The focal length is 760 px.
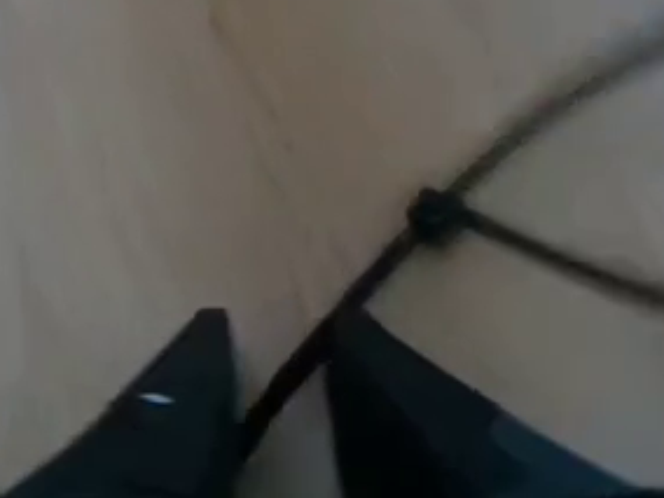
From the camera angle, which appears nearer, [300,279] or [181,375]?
[181,375]

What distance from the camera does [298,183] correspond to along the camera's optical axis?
0.110 metres

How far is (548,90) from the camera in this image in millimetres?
123

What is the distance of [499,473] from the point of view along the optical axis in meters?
0.066

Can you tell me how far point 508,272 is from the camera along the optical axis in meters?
0.109

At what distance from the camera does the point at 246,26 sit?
0.122 m

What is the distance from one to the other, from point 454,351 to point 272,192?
1.29 inches

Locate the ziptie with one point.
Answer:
(438, 218)

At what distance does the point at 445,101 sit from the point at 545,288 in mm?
32

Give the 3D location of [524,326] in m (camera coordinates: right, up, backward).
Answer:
(0.025, -0.010, -0.106)

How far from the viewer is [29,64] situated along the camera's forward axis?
4.73 inches

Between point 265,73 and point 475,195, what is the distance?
0.037 metres

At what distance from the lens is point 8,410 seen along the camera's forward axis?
9.0cm

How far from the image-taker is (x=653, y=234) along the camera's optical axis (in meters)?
0.114

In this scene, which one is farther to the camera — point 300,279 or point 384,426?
point 300,279

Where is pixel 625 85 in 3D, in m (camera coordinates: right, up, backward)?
(0.045, 0.026, -0.125)

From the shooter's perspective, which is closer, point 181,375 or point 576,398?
point 181,375
